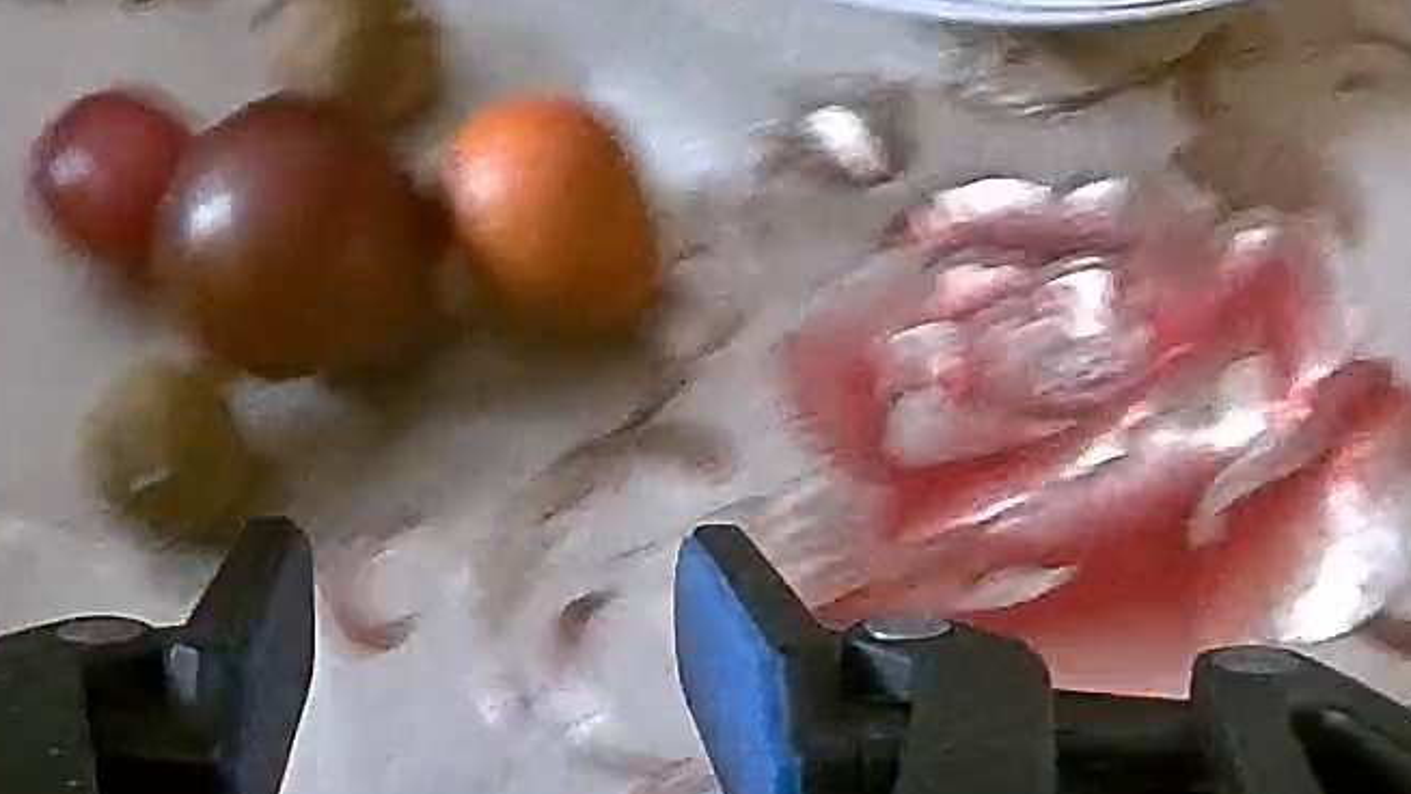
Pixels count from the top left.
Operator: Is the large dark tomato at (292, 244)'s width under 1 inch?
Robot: No.
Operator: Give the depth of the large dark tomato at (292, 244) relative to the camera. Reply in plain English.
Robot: Seen from the camera, the large dark tomato at (292, 244) lies at a depth of 8.6 inches.
